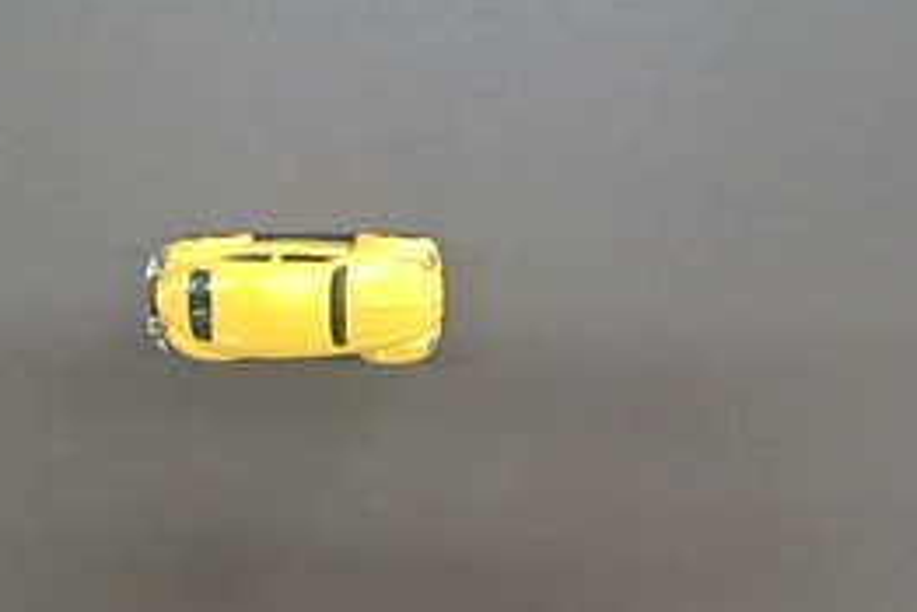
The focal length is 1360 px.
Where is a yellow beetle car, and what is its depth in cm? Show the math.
Pixel: (229, 295)
Edges: (148, 299), (442, 299)
Apparent span = 442 - 148 = 294 px
Real span ≈ 10.8 cm
Distance from the camera = focal length · real span / apparent span = 1360 · 10.8 / 294 = 50.0 cm
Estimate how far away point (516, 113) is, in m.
0.501
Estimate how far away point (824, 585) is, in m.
0.538
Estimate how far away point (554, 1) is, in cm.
49.2
